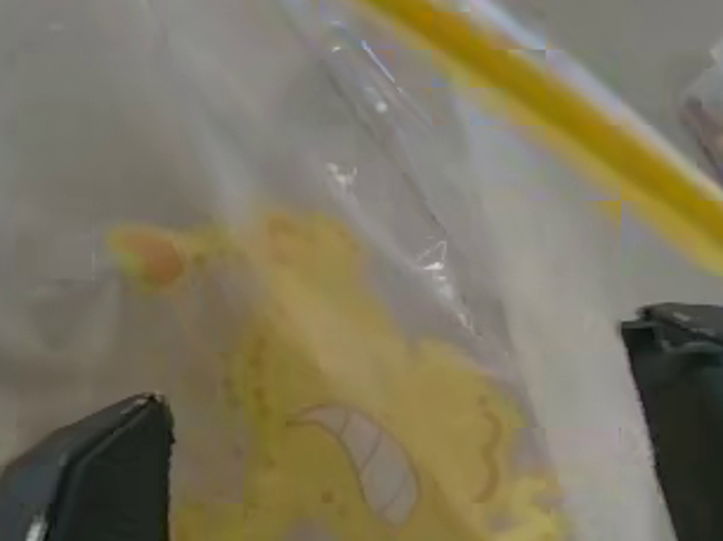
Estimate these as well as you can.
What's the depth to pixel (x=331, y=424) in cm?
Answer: It's roughly 14.2 centimeters from the lens.
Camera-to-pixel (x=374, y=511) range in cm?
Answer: About 14.1 centimeters.
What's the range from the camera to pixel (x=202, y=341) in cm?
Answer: Depth: 13.6 centimeters.
